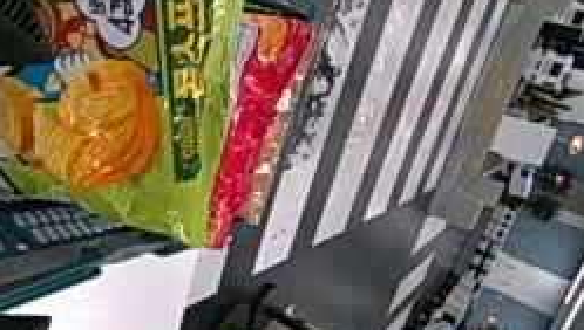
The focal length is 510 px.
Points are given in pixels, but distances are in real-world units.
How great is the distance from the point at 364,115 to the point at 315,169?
59.8 centimetres

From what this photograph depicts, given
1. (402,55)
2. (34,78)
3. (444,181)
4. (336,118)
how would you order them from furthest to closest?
(444,181)
(402,55)
(336,118)
(34,78)

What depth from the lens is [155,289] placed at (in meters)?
0.645

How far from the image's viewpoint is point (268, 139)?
39.7cm

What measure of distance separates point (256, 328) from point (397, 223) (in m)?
2.714

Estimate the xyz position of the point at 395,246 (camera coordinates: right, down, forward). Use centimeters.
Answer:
(112.0, 91.5, 576.5)

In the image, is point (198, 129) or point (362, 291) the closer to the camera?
point (198, 129)

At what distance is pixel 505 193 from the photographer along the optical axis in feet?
44.105

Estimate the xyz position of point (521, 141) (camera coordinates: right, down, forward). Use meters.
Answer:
(3.475, -0.345, 8.261)

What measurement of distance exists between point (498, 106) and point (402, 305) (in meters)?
3.196

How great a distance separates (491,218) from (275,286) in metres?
12.814

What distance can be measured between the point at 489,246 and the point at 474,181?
25.414ft

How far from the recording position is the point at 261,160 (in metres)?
0.400

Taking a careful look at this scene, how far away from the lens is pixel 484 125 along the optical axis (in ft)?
22.606

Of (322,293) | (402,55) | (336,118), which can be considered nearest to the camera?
(336,118)

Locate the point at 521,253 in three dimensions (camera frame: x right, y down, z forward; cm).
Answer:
(625.3, 247.9, 1469.1)

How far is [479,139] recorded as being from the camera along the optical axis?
700.5 cm

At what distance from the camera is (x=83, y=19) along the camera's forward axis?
0.867 ft

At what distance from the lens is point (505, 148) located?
836.1 centimetres

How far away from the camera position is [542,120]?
8.625 m

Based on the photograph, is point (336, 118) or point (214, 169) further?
point (336, 118)

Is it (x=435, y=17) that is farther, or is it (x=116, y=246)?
(x=435, y=17)

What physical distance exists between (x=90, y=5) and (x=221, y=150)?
0.129 meters
